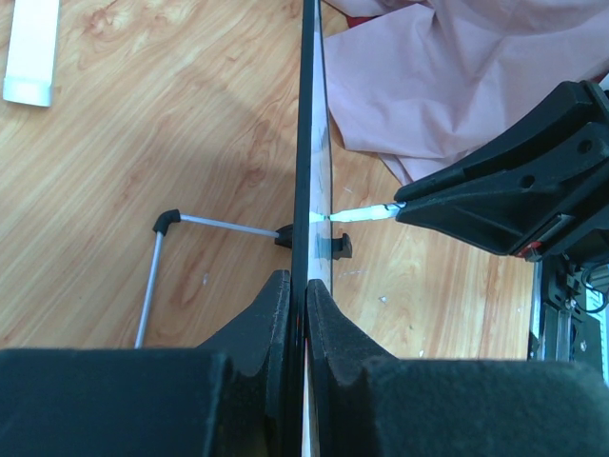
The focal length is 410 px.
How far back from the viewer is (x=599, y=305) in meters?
0.54

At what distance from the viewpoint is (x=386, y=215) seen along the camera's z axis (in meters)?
0.28

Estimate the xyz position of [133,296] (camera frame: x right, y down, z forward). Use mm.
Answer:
(-125, 50, 298)

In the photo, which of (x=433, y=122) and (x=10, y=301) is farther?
(x=433, y=122)

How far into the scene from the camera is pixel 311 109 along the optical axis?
0.537 feet

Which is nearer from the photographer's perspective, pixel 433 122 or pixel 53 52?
pixel 53 52

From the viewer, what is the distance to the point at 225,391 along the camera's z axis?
37mm

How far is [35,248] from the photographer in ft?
0.92

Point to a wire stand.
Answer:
(217, 222)

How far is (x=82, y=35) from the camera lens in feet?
1.17

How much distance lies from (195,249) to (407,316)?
0.21 meters

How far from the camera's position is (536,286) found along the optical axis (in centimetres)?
51.0

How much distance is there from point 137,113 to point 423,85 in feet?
1.04

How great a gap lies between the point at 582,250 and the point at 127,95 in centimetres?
54.9

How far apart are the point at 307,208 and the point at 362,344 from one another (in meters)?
0.07

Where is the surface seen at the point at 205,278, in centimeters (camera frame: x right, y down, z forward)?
(-8.0, 4.0, 32.8)

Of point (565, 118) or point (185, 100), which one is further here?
point (185, 100)

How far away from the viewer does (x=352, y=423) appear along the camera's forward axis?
0.134ft
